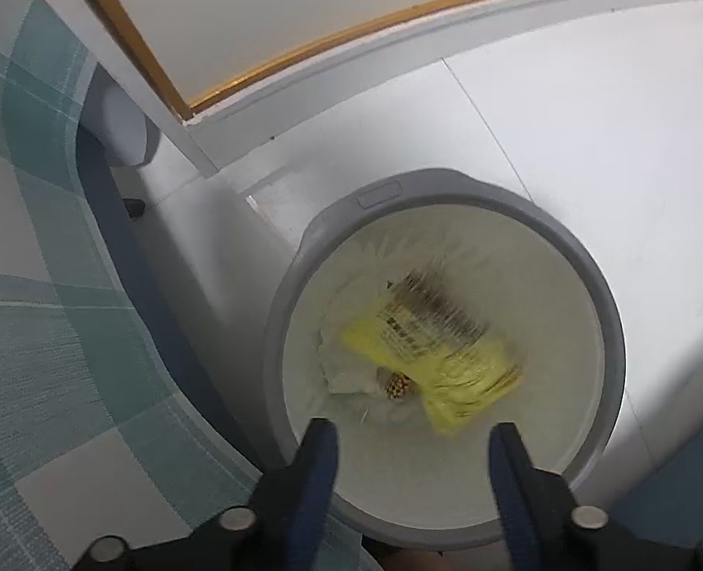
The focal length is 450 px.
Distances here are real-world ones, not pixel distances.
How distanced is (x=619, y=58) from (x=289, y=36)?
459 mm

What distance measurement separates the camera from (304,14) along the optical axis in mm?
287

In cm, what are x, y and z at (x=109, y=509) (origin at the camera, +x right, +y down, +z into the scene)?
(-8.9, 7.6, 12.8)

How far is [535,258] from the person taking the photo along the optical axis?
26.4 centimetres

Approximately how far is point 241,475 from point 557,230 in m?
0.227

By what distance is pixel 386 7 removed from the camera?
1.056 ft

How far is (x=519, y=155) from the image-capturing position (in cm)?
46.7

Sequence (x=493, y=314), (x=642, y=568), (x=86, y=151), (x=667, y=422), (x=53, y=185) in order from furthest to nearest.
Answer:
(x=667, y=422) → (x=493, y=314) → (x=86, y=151) → (x=53, y=185) → (x=642, y=568)

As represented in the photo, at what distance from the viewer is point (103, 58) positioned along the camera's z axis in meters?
0.209

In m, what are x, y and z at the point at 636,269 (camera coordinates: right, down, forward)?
(0.339, -0.026, 0.460)

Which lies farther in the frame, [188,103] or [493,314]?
[493,314]

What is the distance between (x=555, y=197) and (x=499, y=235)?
244 millimetres

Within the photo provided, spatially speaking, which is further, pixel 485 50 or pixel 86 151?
pixel 485 50

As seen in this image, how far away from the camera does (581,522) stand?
66 mm

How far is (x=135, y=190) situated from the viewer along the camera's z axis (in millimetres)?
457

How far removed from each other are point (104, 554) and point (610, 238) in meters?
0.542

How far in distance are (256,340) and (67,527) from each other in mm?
355

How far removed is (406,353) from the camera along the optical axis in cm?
39.3

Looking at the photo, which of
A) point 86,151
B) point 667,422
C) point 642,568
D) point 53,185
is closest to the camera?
point 642,568

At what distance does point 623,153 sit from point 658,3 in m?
0.324

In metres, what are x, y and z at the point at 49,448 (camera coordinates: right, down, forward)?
(-0.104, 0.051, 0.118)

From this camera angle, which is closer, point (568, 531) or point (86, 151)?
point (568, 531)

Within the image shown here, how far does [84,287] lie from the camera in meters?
0.201
